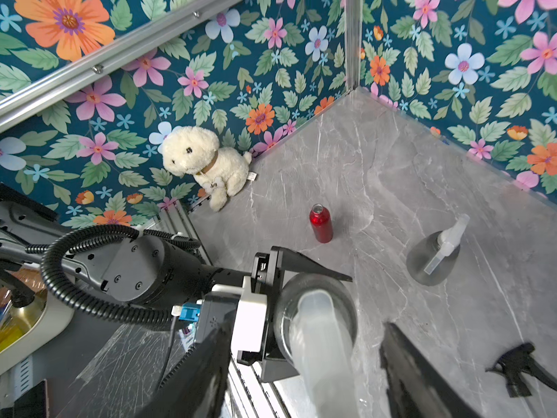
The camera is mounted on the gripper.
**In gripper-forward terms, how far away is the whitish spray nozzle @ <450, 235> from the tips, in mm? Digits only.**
243

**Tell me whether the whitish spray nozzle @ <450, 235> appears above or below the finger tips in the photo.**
Above.

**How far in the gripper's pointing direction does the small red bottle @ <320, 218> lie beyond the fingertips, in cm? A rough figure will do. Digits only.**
38

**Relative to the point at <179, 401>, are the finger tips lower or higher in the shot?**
Higher.

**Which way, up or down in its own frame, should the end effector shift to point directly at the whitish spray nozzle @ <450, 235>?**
down

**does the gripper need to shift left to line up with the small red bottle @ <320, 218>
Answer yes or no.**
No.

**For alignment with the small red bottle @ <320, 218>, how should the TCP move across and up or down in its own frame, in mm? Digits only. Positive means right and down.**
46, 166

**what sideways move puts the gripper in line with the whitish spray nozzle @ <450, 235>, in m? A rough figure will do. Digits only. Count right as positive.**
0.23

